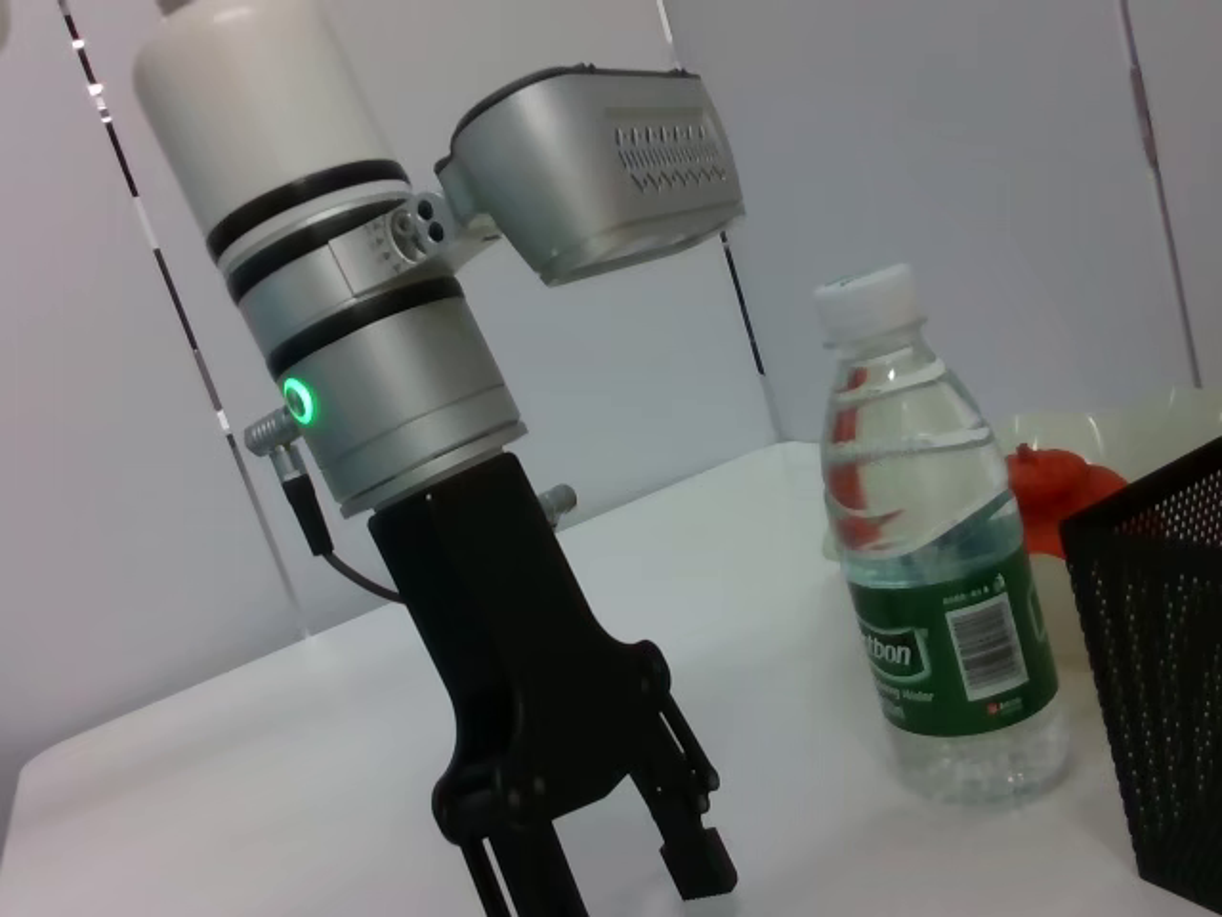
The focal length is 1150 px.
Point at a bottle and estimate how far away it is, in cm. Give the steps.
Pixel: (923, 511)
Edge pixels: (857, 278), (1001, 799)
Size in the image = √((1001 − 857)² + (799 − 278)²) = 541 px
Physical size ≈ 17.8 cm
Distance = focal length × physical size ÷ size in the image = 1150 × 17.8 ÷ 541 = 37.8 cm
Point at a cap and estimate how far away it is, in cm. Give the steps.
Pixel: (867, 304)
Edge pixels: (821, 317), (913, 293)
Size in the image = √((913 − 821)² + (317 − 293)²) = 95 px
Physical size ≈ 2.9 cm
Distance = focal length × physical size ÷ size in the image = 1150 × 2.9 ÷ 95 = 35.1 cm
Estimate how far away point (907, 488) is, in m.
0.36
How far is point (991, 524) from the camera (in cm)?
36.6
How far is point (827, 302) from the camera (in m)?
0.36
